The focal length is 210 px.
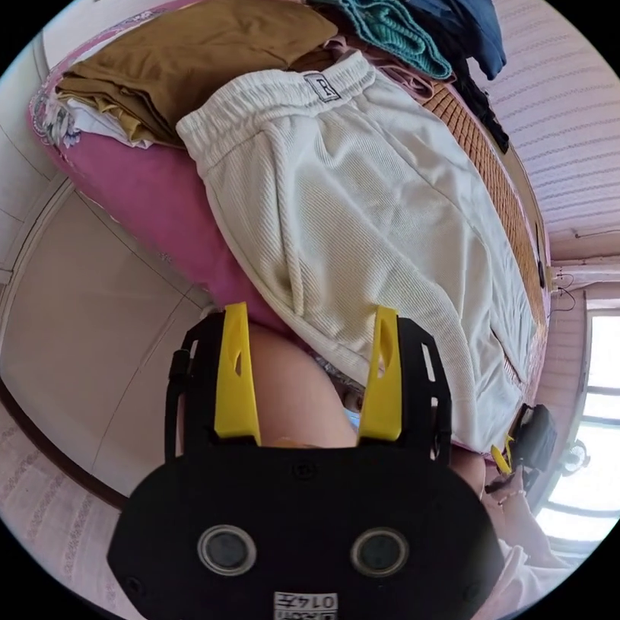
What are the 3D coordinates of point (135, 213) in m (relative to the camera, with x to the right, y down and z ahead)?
(-0.157, -0.085, 0.142)

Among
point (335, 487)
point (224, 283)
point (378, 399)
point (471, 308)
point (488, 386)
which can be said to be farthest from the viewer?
point (488, 386)

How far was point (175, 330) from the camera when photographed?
57.8 cm

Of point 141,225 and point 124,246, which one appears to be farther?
point 124,246

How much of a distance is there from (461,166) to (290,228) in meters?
0.373

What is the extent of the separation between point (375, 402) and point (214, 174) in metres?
0.165

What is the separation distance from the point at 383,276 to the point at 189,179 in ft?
0.595

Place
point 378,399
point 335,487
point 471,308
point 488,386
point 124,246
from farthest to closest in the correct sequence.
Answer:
1. point 124,246
2. point 488,386
3. point 471,308
4. point 378,399
5. point 335,487

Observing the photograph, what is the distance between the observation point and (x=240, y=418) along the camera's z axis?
0.214 ft

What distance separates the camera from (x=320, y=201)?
0.488ft

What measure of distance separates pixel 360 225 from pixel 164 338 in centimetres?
65.2

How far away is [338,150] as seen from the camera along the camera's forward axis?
16.3cm

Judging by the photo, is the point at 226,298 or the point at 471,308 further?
the point at 471,308

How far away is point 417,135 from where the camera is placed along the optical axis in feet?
0.660

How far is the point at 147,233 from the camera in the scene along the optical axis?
0.504ft

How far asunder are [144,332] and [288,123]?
0.677 meters

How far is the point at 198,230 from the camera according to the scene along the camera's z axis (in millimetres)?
156

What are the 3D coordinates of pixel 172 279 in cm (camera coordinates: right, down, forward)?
(-42.0, -8.9, 57.0)

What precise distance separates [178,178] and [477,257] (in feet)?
1.108

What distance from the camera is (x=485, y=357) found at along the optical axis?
0.282 m

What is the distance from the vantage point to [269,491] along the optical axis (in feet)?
0.140

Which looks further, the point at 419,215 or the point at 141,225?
the point at 419,215

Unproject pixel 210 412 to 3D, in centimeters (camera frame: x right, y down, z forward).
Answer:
(-3.5, 3.6, 6.6)
